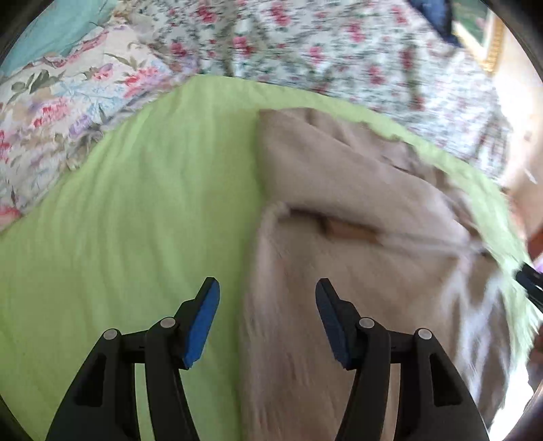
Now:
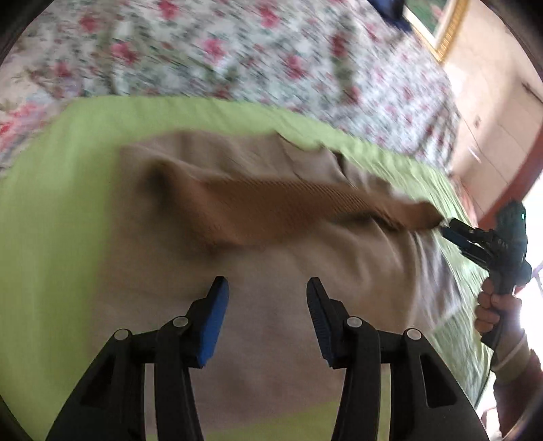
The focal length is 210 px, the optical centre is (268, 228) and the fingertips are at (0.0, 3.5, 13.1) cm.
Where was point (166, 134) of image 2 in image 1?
[293, 108]
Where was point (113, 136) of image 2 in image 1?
[244, 105]
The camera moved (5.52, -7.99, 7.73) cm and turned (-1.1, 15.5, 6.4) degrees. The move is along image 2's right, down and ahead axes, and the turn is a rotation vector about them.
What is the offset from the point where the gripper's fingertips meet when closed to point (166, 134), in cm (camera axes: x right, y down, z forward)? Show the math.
Same point in image 1: (293, 108)
Lens distortion: too large to triangulate
Estimated depth: about 19.0 cm
Right of the camera: about -10.9 cm
Down from the camera: about -10.0 cm
From the fingertips = (right, down, depth) - fingertips = (-10.9, -10.0, 19.0) - (0.0, 3.5, 13.1) = (-10.9, -13.5, 5.9) cm
Would the fingertips close on that exact spot? no
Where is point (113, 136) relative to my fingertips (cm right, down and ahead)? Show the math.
Same point in image 1: (244, 105)
Lens distortion: too large to triangulate
Estimated depth: about 19.0 cm
Right of the camera: about -19.2 cm
Down from the camera: about -11.4 cm
From the fingertips = (right, down, depth) - fingertips = (-19.2, -11.4, 19.0) - (0.0, 3.5, 13.1) = (-19.2, -14.9, 5.9) cm
Would the fingertips close on that exact spot? no
